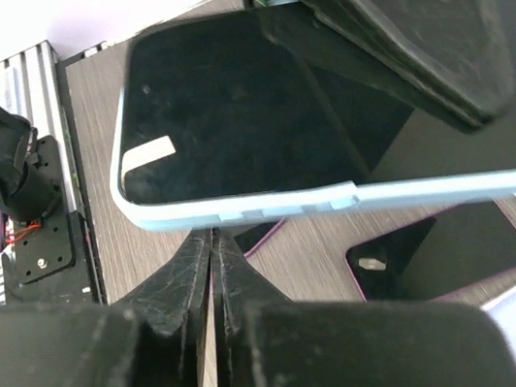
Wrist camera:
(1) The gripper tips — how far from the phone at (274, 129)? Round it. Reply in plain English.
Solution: I'd put it at 5 centimeters.
